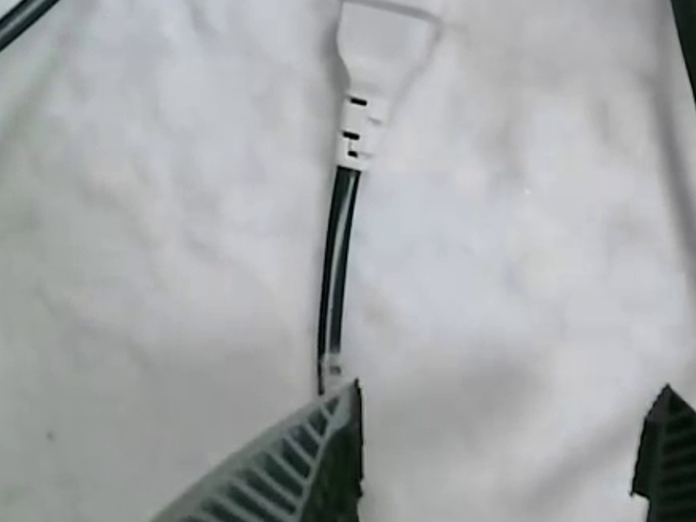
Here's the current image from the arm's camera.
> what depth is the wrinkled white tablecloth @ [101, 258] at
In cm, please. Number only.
17.1
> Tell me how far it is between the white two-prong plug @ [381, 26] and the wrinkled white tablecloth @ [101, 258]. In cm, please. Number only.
8.3
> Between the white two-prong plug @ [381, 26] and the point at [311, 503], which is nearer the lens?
point at [311, 503]
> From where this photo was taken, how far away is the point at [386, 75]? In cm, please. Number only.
14.9
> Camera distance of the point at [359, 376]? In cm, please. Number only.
15.6
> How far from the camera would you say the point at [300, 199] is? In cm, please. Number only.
16.0
